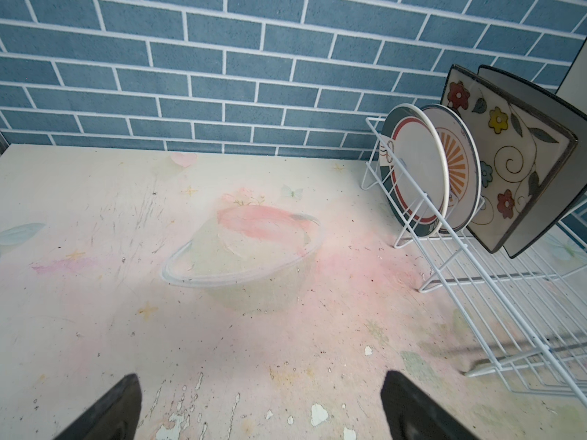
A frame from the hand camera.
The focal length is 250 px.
Query: Shift the hand to face the square flowered plate at [505, 160]: how much over and up or down?
Result: 327 mm right, 23 mm up
Query: What advance is still needed to bring the fingertips level with the square flowered plate at [505, 160]?
Result: around 276 mm
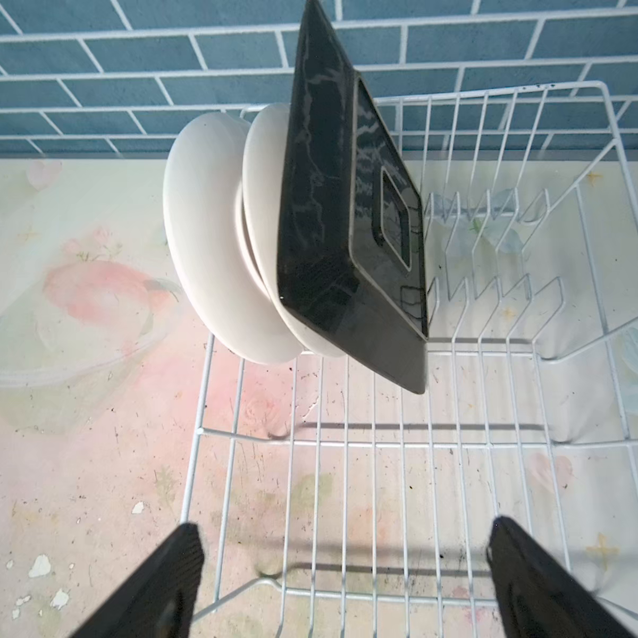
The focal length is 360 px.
Query: Shift the hand to face the black plate at [335, 221]: how much over and up or down?
Result: 2 mm left, 50 mm up
Query: What advance is still needed to bring the fingertips level with the black plate at [335, 221]?
Result: around 139 mm
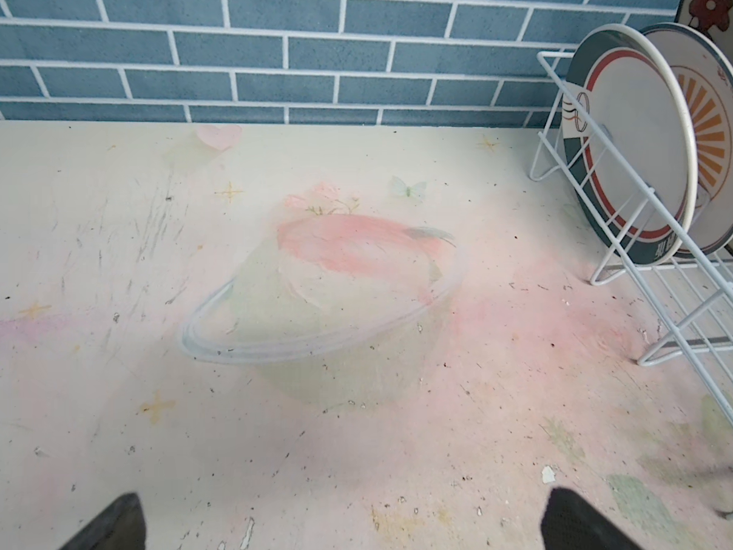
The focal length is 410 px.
Query: Shift the hand to face the orange sunburst at [714, 127]: how much over and up or down?
Result: 268 mm right, 38 mm up
Query: What advance is still needed to bring the fingertips level with the orange sunburst at [714, 127]?
Result: around 243 mm
